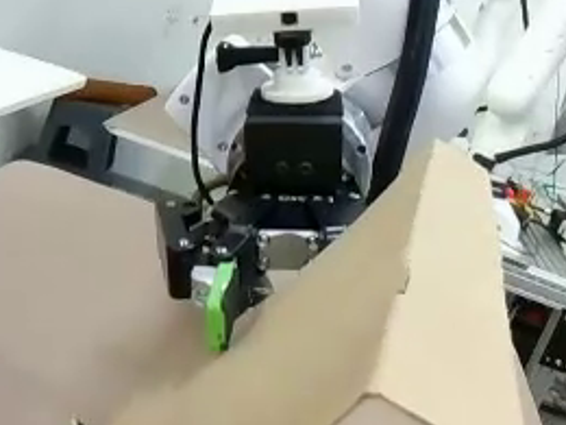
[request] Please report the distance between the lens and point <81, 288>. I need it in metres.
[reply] 0.624
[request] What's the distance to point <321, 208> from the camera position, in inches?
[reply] 15.9
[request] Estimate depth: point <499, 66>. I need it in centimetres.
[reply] 169.4
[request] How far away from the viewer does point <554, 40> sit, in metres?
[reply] 1.648
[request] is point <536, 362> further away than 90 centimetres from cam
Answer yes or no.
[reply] Yes.
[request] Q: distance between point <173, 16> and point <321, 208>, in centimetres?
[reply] 295.1
